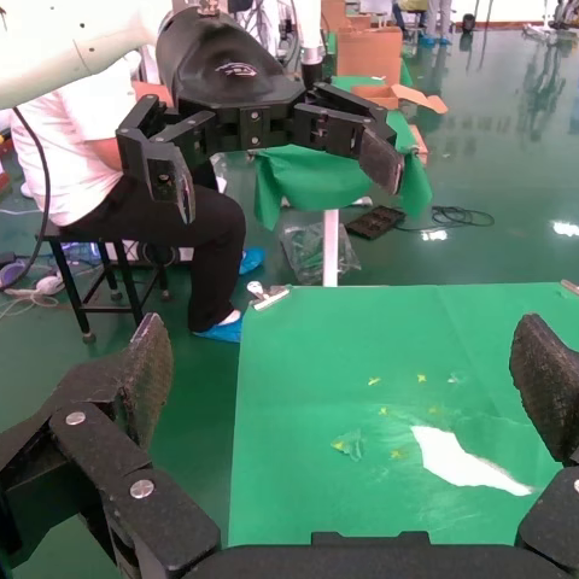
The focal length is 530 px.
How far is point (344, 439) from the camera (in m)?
0.67
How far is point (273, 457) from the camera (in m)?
0.65
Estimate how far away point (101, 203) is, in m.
1.20
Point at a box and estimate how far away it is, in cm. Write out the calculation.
Pixel: (367, 47)
Edges: (338, 53), (401, 56)
Span in pixels = sqrt((401 - 338)^2 + (56 - 53)^2) = 63 px
True span ≈ 36.5 cm
Depth = focal length * true span / span in pixels = 530 * 36.5 / 63 = 307.1 cm
